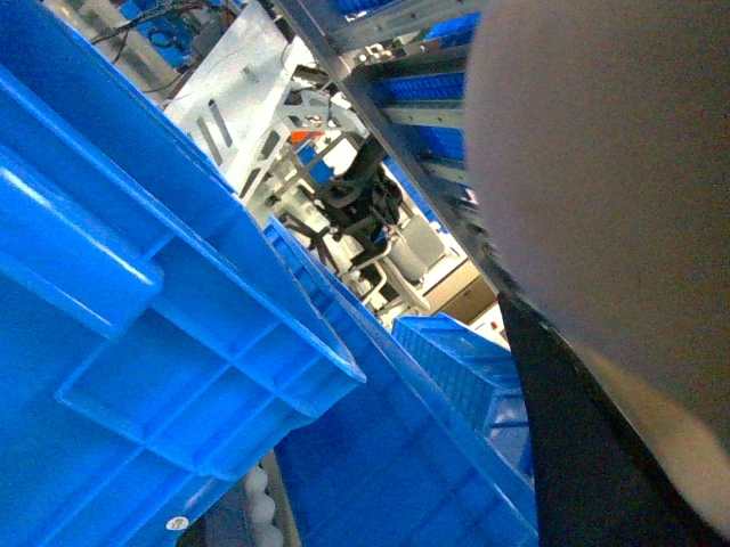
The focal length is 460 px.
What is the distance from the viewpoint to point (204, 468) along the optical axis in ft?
0.654

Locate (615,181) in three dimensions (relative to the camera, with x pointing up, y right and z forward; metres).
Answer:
(0.014, 0.031, 0.059)

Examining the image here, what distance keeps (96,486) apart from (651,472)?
0.190 m

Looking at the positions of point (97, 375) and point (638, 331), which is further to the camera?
point (97, 375)

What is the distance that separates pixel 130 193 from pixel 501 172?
11.9 centimetres

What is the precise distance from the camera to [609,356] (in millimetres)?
76

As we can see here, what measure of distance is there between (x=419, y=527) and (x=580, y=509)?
251mm

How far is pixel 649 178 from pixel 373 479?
33.4cm

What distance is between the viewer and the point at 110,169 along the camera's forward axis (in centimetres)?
14.2

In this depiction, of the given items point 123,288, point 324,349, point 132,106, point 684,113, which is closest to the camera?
point 684,113

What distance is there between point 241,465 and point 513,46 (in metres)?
0.203

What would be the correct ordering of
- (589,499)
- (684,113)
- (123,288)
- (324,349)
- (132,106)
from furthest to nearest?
(132,106) > (324,349) > (123,288) > (589,499) > (684,113)

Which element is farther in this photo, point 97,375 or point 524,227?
point 97,375

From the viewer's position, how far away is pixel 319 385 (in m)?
0.214

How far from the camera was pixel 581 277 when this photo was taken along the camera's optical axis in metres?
0.072

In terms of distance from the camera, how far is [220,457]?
20.2cm

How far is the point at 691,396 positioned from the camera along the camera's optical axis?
0.064 metres

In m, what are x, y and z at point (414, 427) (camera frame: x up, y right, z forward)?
(-0.106, 0.029, 0.348)

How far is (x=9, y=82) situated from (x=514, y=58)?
14.0cm

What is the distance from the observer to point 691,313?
0.058 meters

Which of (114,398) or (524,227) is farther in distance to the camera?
(114,398)

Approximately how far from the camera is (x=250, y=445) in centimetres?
20.8

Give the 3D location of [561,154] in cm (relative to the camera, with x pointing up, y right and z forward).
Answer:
(2.0, 2.8, 6.8)
